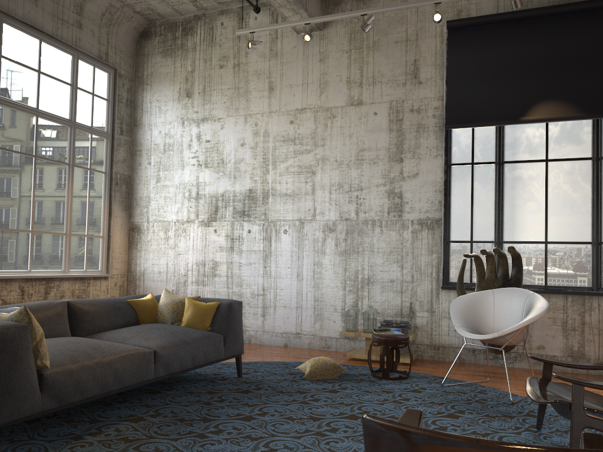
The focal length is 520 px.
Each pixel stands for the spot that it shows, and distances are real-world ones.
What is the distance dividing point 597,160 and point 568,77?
42.3 inches

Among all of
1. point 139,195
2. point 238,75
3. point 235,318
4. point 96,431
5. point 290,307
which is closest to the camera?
point 96,431

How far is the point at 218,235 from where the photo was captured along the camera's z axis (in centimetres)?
820

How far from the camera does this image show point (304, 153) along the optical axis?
7713mm

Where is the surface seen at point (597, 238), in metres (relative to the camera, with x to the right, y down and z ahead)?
(3.57, -0.05, 6.30)

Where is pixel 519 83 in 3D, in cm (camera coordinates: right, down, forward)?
(277, -203, 663)

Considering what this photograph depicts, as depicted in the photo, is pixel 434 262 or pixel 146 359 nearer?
pixel 146 359

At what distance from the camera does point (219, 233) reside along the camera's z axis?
8188 mm

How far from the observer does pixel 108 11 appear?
8228 millimetres

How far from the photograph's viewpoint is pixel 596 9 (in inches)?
248

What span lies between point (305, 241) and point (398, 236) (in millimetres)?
1359

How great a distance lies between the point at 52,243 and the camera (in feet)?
24.6

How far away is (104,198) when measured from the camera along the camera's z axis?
8415 mm

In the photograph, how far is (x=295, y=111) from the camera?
7.80 m

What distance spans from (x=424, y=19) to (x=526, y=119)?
2.00 meters

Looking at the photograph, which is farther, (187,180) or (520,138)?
(187,180)

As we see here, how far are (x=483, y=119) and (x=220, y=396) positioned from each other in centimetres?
475

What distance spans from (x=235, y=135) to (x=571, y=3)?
4.83 metres

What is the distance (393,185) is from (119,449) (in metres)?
5.01

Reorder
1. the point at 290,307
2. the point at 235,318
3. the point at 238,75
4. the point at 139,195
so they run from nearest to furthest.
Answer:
the point at 235,318 < the point at 290,307 < the point at 238,75 < the point at 139,195

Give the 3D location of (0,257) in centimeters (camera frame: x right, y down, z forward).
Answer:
(-388, 19, 672)

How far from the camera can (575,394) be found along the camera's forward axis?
322 centimetres

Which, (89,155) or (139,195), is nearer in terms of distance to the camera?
(89,155)
